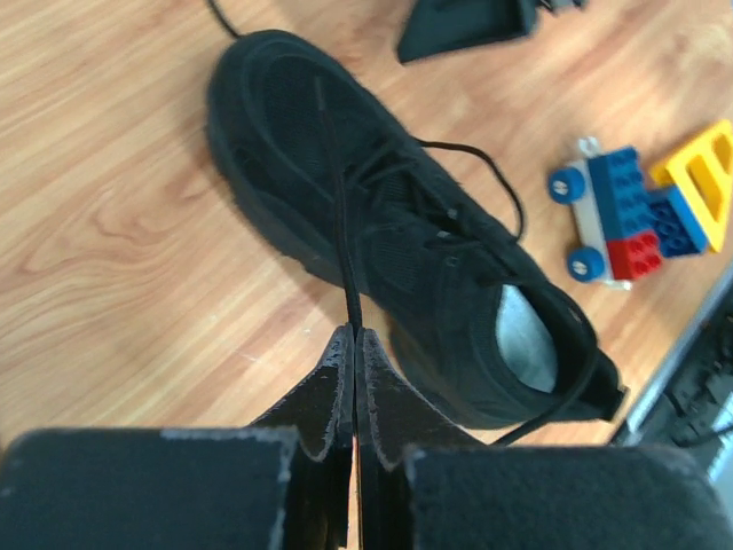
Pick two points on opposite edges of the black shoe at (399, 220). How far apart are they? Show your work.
Actual span: about 26.4 cm
Endpoints: (228, 49), (598, 419)
Span in the image = sqrt((598 - 228)^2 + (419 - 49)^2) = 523 px
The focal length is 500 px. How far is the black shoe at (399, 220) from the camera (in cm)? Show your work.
Distance = focal length * actual span / span in the image = 500 * 26.4 / 523 = 25.2 cm
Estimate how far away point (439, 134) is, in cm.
34.7
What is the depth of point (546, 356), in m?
0.272
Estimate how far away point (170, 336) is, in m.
0.272
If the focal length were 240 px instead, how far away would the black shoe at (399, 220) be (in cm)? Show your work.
Distance = focal length * actual span / span in the image = 240 * 26.4 / 523 = 12.1 cm
